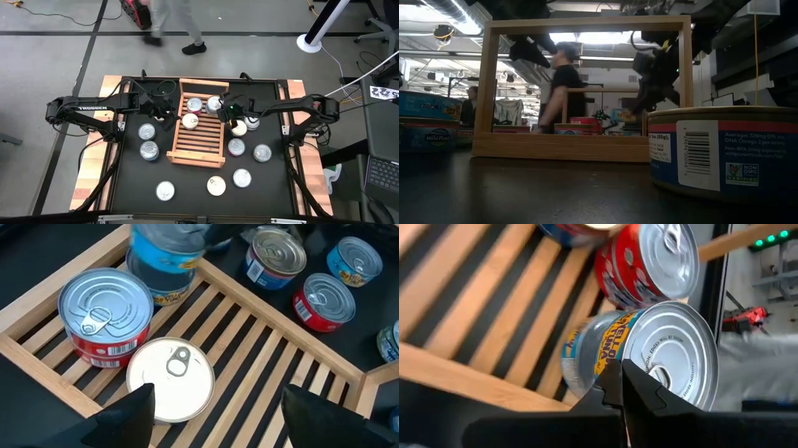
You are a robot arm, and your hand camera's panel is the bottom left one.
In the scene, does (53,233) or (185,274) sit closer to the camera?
(185,274)

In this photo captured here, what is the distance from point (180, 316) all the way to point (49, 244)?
19.3cm

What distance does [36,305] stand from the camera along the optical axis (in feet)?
0.902

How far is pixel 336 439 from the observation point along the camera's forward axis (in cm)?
7.1

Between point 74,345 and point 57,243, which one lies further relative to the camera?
point 57,243

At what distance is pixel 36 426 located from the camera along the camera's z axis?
0.245 meters

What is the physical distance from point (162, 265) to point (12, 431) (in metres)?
0.218

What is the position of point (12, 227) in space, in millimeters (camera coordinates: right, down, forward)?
(-235, -136, 333)

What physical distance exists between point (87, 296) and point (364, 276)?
16.87 inches

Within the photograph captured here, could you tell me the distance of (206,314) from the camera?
360 millimetres

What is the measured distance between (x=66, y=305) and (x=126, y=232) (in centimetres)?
15.9

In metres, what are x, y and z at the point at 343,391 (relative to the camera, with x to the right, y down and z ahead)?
(0.199, 0.076, 0.361)

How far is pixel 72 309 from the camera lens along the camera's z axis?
0.789ft

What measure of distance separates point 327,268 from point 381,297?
4.35 inches

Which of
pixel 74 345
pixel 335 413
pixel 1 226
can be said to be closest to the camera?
pixel 335 413

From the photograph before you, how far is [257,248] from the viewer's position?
383 mm

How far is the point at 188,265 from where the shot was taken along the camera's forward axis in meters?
0.288

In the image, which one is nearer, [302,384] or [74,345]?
[74,345]

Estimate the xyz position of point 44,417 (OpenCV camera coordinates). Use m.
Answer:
(-0.152, 0.080, 0.251)

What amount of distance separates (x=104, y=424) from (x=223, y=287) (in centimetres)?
32.3

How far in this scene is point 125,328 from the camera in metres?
0.246

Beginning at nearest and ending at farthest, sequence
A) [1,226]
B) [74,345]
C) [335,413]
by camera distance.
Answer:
[335,413] < [74,345] < [1,226]

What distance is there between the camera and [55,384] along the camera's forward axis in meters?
0.254
